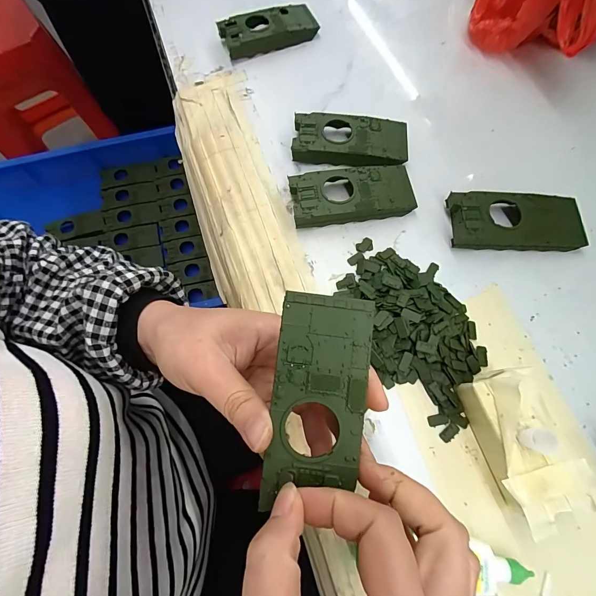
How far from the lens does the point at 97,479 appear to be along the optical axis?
7.39 inches

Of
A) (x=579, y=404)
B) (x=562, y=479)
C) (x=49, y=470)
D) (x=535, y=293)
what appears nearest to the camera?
(x=49, y=470)

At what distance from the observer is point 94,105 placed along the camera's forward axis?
3.091 ft

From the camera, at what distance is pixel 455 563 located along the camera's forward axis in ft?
0.418

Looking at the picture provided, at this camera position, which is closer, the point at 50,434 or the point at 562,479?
the point at 50,434

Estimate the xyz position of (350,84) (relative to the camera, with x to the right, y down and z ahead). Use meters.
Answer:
(0.056, -0.229, 0.354)

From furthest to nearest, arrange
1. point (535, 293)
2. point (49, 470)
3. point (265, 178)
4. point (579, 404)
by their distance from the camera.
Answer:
point (265, 178), point (535, 293), point (579, 404), point (49, 470)

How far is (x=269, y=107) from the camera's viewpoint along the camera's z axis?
342 mm

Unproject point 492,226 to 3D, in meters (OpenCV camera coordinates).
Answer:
(0.154, -0.057, 0.263)

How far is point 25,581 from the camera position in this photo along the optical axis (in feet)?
0.473

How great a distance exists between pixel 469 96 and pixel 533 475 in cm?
40.1

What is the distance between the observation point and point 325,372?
161 millimetres

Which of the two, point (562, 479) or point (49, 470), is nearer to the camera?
point (49, 470)

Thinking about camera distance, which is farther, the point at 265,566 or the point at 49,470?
the point at 49,470

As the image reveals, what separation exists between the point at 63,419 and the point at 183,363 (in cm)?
7.0

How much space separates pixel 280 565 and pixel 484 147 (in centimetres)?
46.8

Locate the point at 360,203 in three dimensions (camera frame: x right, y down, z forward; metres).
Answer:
(0.052, -0.079, 0.276)

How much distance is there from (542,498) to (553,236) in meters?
0.189

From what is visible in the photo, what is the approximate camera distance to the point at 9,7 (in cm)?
76.7

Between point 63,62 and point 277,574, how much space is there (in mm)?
1137

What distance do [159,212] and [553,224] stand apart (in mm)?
598

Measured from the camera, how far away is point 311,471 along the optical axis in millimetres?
158

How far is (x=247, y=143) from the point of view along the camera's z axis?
32.2cm
